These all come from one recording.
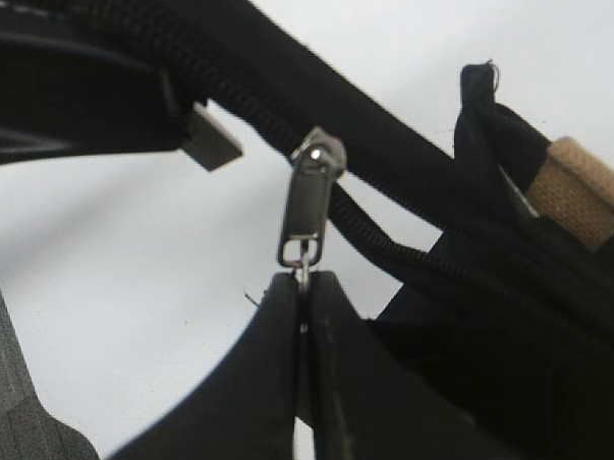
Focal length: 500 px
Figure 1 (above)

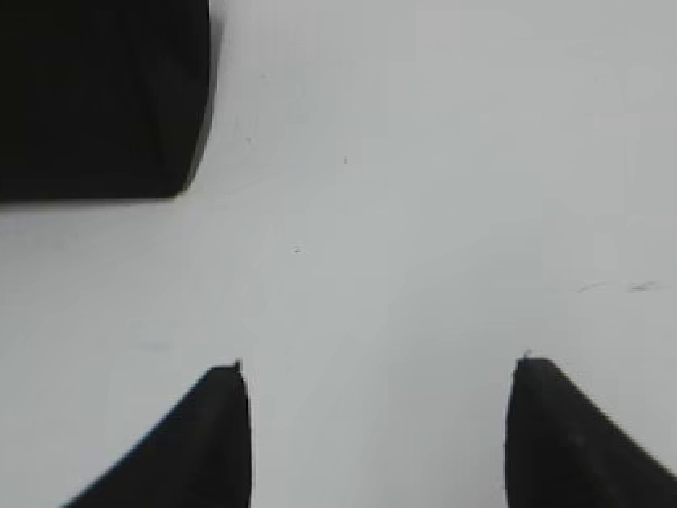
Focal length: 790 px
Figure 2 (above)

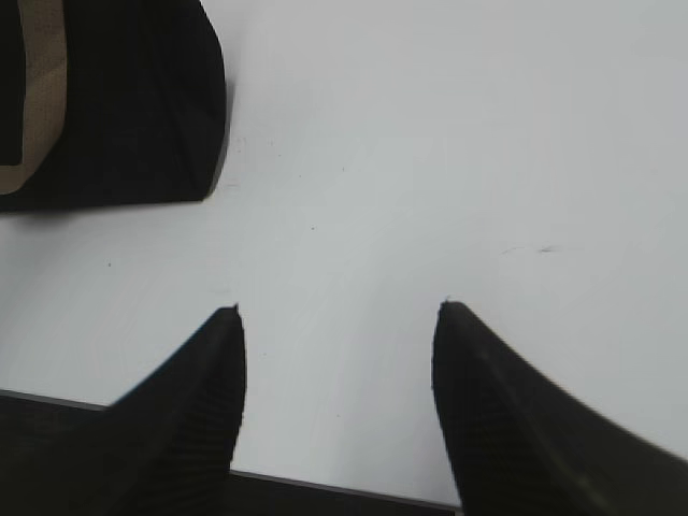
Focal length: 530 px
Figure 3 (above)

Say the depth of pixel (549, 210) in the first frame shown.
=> 0.138 m.
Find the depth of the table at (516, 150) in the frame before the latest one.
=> 0.417 m.
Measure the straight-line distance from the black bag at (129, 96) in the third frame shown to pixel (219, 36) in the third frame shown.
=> 0.205 m.
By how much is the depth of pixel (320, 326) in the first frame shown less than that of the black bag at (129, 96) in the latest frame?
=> 0.258 m.
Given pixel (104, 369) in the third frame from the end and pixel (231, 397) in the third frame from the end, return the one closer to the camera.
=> Pixel (231, 397) in the third frame from the end.
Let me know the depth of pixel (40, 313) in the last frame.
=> 0.367 m.
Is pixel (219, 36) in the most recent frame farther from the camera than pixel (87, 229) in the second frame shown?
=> Yep.
